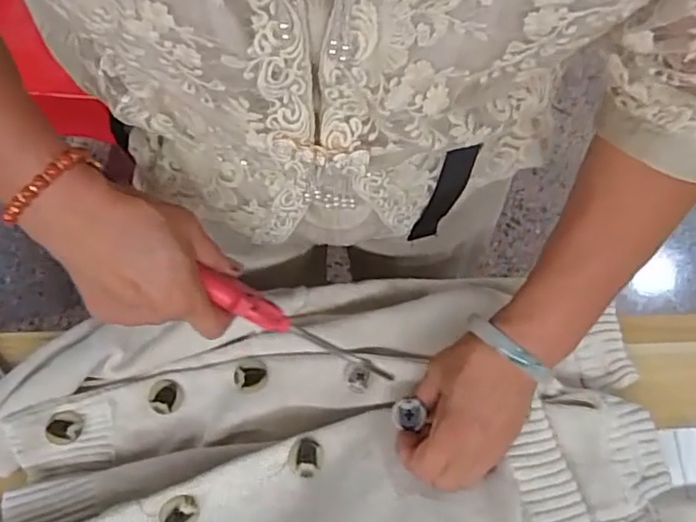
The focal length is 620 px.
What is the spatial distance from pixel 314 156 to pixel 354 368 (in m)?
0.220

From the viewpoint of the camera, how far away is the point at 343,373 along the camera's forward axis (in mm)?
497

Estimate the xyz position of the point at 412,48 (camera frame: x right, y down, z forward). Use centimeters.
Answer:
(2.8, -9.2, 26.9)

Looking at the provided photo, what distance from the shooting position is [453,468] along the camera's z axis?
430 millimetres

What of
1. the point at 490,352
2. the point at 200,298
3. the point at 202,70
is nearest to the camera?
the point at 202,70

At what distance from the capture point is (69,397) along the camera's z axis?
0.477 metres

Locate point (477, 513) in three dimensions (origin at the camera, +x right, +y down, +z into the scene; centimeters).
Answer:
(9.2, 18.0, 44.4)

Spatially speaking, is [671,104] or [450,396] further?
[450,396]

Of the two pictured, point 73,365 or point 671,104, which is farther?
point 73,365

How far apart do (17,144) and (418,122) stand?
0.216m

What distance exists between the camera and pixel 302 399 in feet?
1.615

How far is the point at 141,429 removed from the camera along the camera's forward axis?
0.484 meters

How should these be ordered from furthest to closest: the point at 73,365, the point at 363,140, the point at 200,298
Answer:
1. the point at 73,365
2. the point at 200,298
3. the point at 363,140

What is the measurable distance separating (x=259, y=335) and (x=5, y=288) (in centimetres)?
100.5

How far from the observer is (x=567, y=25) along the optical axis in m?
0.274

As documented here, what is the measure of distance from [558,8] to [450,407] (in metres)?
0.263

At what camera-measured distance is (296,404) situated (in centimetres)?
49.1

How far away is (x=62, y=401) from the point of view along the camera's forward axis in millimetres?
474

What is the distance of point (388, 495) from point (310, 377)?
0.360ft

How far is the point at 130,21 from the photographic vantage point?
0.260 meters

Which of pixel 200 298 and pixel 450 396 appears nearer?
pixel 200 298

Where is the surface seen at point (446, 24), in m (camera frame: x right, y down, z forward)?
(0.042, -0.100, 0.263)

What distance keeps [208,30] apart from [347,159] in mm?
107
